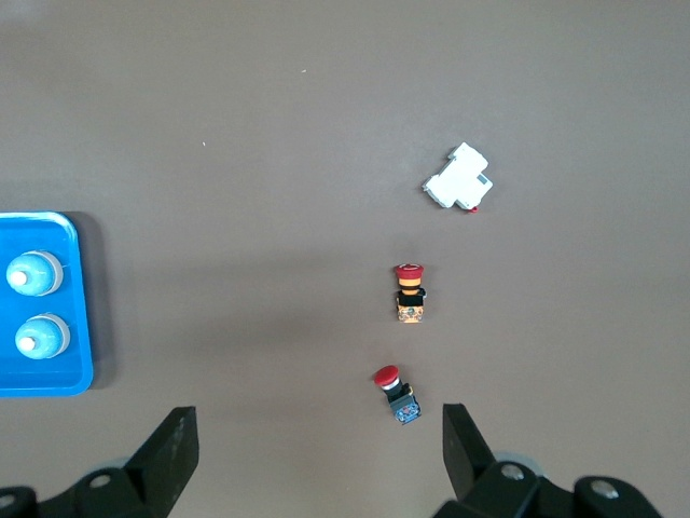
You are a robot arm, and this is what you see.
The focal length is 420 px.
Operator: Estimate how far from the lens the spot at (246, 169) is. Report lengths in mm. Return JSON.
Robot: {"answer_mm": 574}
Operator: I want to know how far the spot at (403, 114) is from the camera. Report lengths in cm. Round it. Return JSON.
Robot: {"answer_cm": 56}
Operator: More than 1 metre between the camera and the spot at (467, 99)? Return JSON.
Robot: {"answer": false}
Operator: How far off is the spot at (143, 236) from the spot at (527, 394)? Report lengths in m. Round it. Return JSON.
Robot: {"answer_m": 0.60}
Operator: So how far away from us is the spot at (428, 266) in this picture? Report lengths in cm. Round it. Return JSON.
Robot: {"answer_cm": 59}
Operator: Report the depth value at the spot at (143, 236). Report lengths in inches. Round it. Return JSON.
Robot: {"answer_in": 23}
